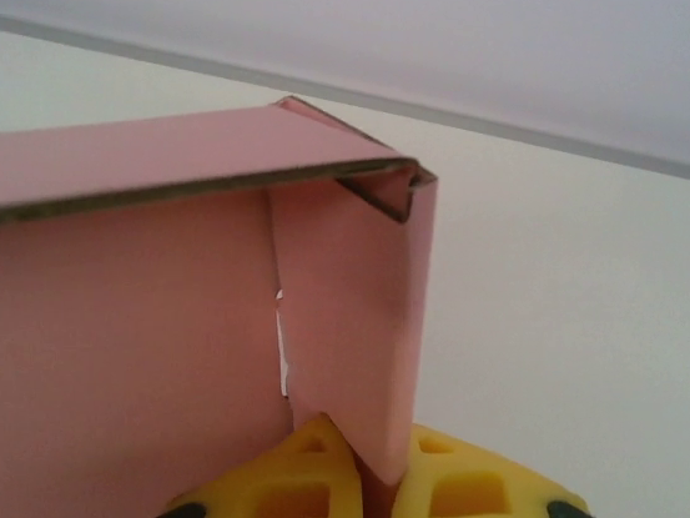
(1) Give me the depth of pixel 507,150.
[A] 7.1 inches [B] 11.2 inches [C] 27.9 inches [D] 17.7 inches
Solution: [D]
(2) Give me the depth of pixel 635,26.
[A] 15.4 inches [B] 24.3 inches
Solution: [A]
(3) Give me the depth of pixel 608,207.
[A] 16.6 inches [B] 99.2 inches [C] 54.6 inches [D] 30.1 inches
Solution: [A]
(4) Give me the depth of pixel 663,3.
[A] 22.8 inches [B] 14.6 inches [C] 35.7 inches [D] 9.3 inches
Solution: [B]
(5) Give me the depth of pixel 326,494.
[A] 2.8 inches [B] 1.3 inches
Solution: [A]
(6) Give me the depth of pixel 101,114.
[A] 3.7 inches [B] 16.5 inches [C] 7.9 inches [D] 1.8 inches
Solution: [B]
(7) Range to pixel 137,83?
[A] 17.6 inches [B] 11.0 inches
Solution: [A]
